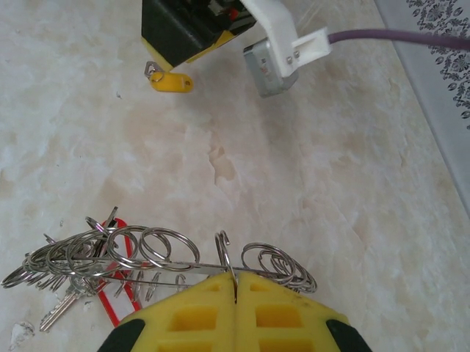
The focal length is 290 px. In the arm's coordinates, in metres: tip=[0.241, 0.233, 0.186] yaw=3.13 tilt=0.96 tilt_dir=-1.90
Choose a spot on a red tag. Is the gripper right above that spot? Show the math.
Red tag: pixel (122, 297)
Spot straight below the gripper: (149, 303)
Gap right in the image ≈ -0.022 m
Gap up in the image ≈ 0.005 m
Image right, in the arm's axes = (cos(yaw), sin(yaw)) = (cos(3.13), sin(3.13)) = (-1.000, 0.012)
Image up, in the arm's axes = (-sin(yaw), cos(yaw)) = (-0.012, -1.000)
Move = gap right · image right + gap up · image up = -0.022 · (-1.000, 0.012) + 0.005 · (-0.012, -1.000) = (0.022, -0.005) m
Target = tip + move = (0.241, 0.233) + (0.022, -0.005) = (0.263, 0.228) m
Length of the move = √(0.022² + (-0.005)²) = 0.023 m
Lined up (within 0.02 m)? 0.023 ≥ 0.02, so no
